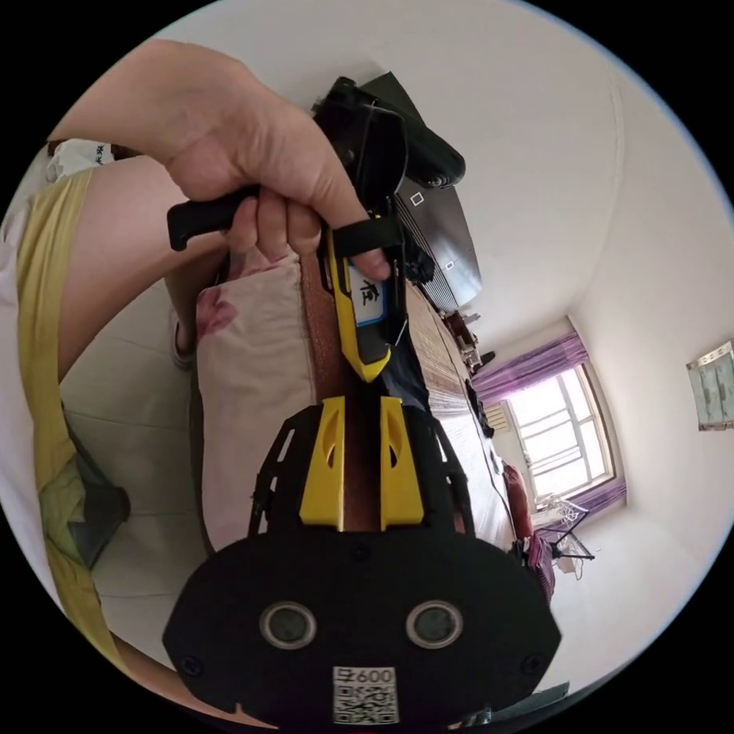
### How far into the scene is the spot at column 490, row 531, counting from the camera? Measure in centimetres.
63.3

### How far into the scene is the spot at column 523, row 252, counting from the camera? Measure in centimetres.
183.5

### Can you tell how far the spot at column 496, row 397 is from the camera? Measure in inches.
160.3

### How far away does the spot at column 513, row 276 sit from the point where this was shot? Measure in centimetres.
218.8

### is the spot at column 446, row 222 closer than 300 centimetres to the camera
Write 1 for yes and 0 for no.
1

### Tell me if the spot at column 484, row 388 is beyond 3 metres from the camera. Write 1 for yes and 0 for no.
1

